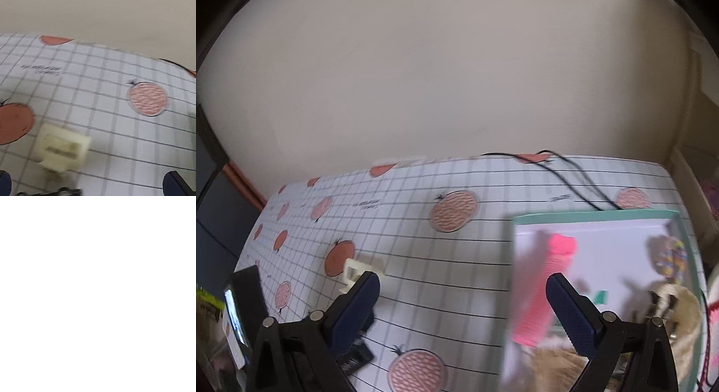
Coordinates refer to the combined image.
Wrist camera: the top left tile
So how far away from us is the spot at (176, 55) in this picture in meters? Round it. Leave out the unit. Answer: 0.40
I want to know how far the spot at (15, 118) is from the camera. In meters, please. Round it. Leave out the unit. Answer: 0.21
How far from the spot at (176, 55) is the spot at (15, 118) in meters? Round it. Leave out the unit. Answer: 0.37
Find the distance between the spot at (1, 12) and the camera. In meters, please. Round it. Leave out the unit. Answer: 0.38
Of the two, the spot at (86, 18) and the spot at (170, 161), which one is farther back? Answer: spot at (86, 18)
I want to know how far the spot at (25, 161) is from the camera. In meters, please. Round it. Leave out the unit. Answer: 0.18
What distance separates the spot at (166, 34) from the camera in meters? Round it. Leave out the unit. Answer: 0.37
